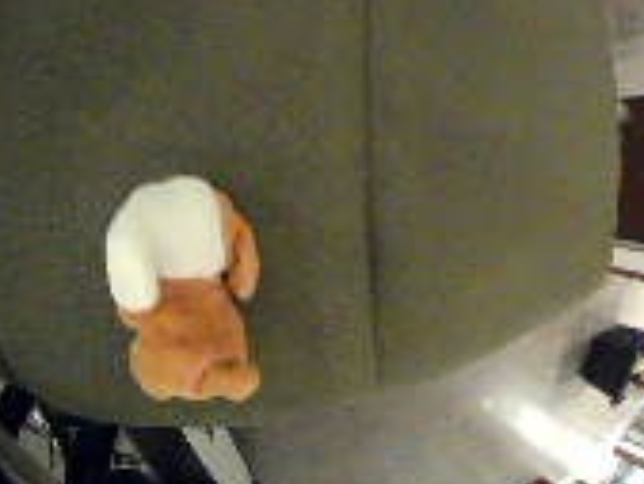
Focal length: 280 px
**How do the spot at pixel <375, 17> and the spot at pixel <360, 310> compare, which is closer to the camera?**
the spot at pixel <375, 17>

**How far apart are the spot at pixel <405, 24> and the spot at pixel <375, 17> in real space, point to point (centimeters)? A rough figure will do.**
4 cm

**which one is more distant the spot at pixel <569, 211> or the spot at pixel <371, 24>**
the spot at pixel <569, 211>

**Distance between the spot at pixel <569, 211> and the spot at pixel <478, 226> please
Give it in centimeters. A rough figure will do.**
21 cm

